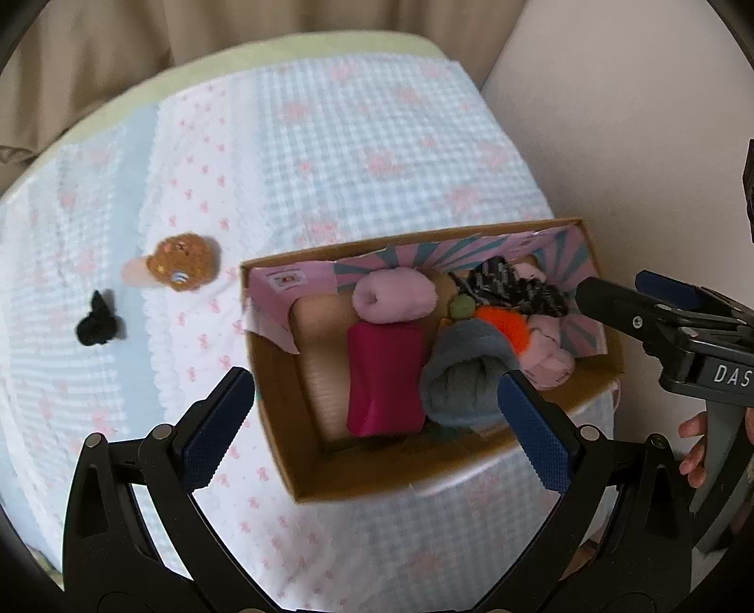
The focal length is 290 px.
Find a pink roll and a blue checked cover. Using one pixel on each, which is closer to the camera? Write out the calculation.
Pink roll: at (392, 297), depth: about 22.9 cm
Blue checked cover: at (329, 155), depth: about 32.8 cm
Compare the depths: 22.9 < 32.8
Answer: pink roll
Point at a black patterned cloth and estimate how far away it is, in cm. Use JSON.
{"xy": [512, 285], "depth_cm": 27.1}
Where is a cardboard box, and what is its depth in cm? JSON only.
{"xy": [278, 414], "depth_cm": 18.2}
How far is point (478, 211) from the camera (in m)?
0.332
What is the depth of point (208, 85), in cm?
33.7
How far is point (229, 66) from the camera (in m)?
0.357
